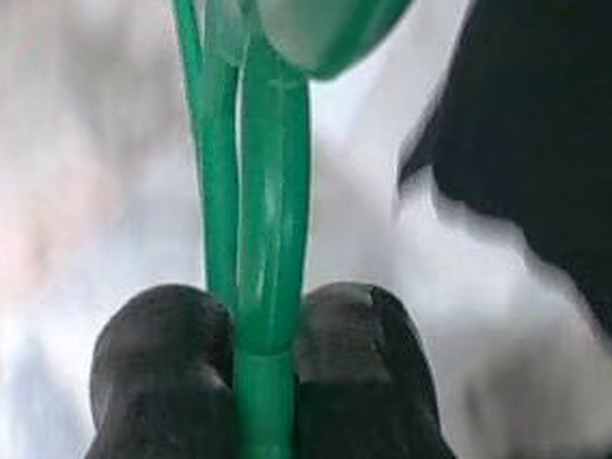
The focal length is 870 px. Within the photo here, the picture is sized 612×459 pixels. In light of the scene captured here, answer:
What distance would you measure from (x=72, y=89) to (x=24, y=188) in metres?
0.106

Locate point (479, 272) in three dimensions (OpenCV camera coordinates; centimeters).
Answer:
(14.3, 3.8, 75.5)

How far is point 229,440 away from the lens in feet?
0.221

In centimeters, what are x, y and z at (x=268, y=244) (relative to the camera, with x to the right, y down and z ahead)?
(-0.3, 0.1, 7.9)

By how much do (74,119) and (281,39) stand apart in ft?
2.469

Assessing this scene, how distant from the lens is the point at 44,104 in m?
0.796

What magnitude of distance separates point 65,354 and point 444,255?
33.2cm

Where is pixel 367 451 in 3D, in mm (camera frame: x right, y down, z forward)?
(5, 17, 67)

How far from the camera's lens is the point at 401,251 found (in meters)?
0.759

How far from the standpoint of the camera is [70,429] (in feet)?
2.262

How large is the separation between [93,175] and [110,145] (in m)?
0.033

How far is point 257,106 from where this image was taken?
7.8cm

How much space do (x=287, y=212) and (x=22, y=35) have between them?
809 millimetres

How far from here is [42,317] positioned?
72.2 centimetres

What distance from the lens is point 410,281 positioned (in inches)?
29.47

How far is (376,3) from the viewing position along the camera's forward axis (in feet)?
0.233

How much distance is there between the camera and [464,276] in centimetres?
75.2
